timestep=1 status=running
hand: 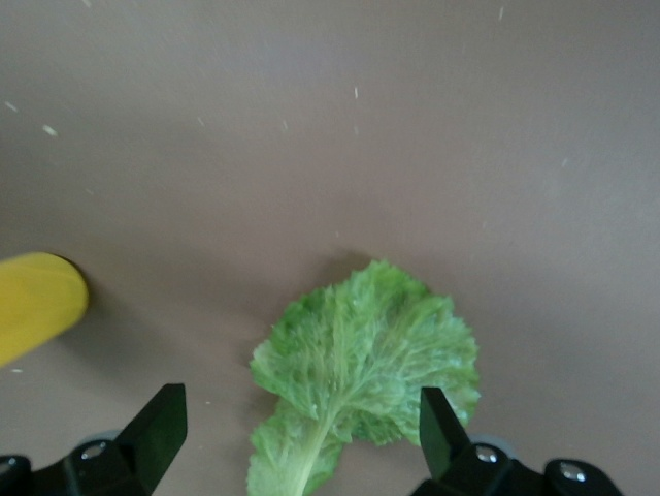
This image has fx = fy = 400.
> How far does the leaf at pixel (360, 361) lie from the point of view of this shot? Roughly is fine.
21 cm or so.
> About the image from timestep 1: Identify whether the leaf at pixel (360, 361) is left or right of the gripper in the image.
Right, judging by the image.
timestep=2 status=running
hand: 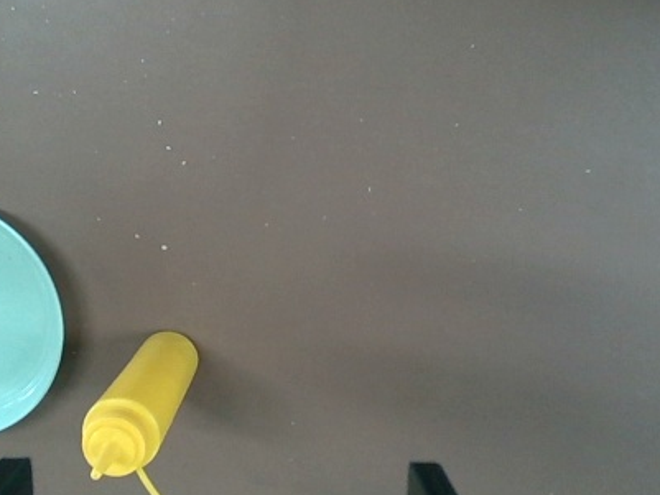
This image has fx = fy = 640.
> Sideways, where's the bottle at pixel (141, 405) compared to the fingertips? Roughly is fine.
From here, 7 cm left.
